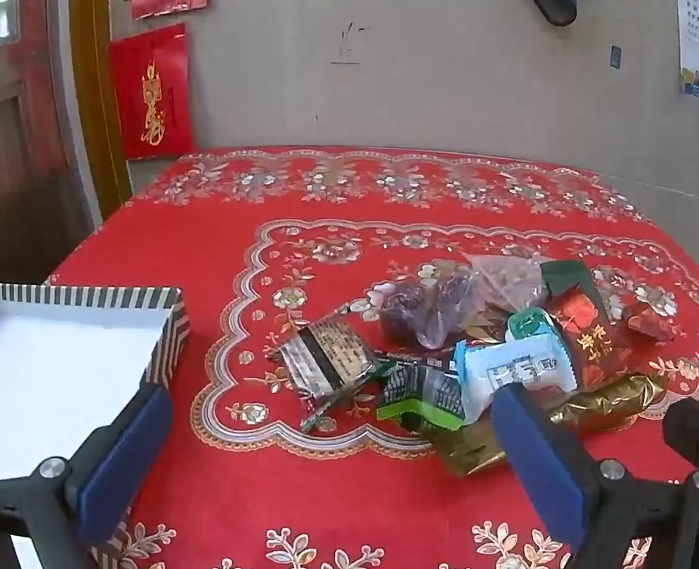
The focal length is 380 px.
Query: If I'm looking through this camera, how far away is the spot at (216,371), in mm? Format: JSON
Result: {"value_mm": 239}
Query: Check if the spot at (632,438) is closer to camera than the spot at (546,450). Format: JSON
Result: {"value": false}
Query: Which one is more in the foreground, the spot at (402,256) or the spot at (229,474)? Format: JSON
Result: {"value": "spot at (229,474)"}
Query: Which is further off, the spot at (399,122) or the spot at (157,257)? Format: JSON
Result: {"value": "spot at (399,122)"}
Query: Compute the norm of the vector from the spot at (157,257) to the spot at (399,122). Measure in mm. Format: JSON
Result: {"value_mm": 495}
